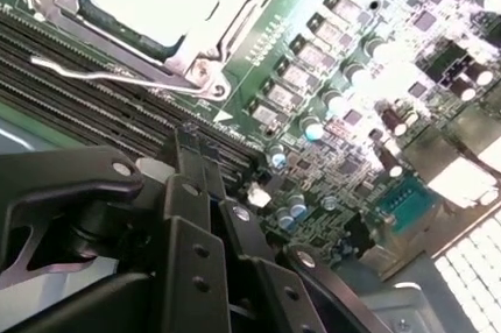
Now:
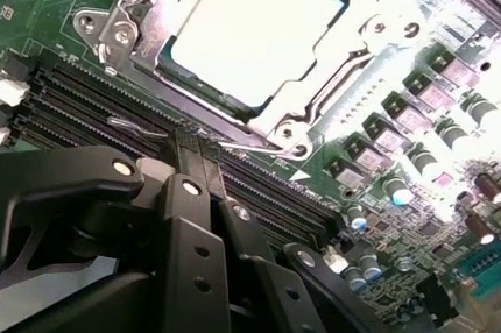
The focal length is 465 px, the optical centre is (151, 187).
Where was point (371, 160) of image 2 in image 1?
[281, 96]
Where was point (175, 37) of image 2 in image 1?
out of view
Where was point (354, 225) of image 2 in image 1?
[274, 161]
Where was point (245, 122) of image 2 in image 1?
[163, 62]
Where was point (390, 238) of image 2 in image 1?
[314, 177]
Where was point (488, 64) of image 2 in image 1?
[376, 3]
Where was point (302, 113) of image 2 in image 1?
[214, 53]
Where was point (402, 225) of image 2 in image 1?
[322, 163]
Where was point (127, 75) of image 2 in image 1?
[56, 22]
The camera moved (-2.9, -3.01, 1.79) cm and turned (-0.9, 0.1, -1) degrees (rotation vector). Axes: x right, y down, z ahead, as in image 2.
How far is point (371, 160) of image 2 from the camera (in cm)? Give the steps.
Same point in image 1: (281, 96)
Lens distortion: small
Without the rotation = (281, 96) rotated by (0.9, -0.1, 1) degrees = (282, 91)
Shift in x = 282 - 371 = -89 px
Pixels from centre = 282 - 151 = 131 px
Depth = (focal length * move right - pixels from centre * move ahead) / shift = (465 * (-2.9) - 131 * 1.79) / (-89) = (-1348.5 - 234.49) / (-89) = -1582.99 / (-89) = 17.8 cm
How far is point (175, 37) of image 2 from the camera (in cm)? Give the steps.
Same point in image 1: out of view, so can't triangulate
Depth by eye ~ 15.3 cm
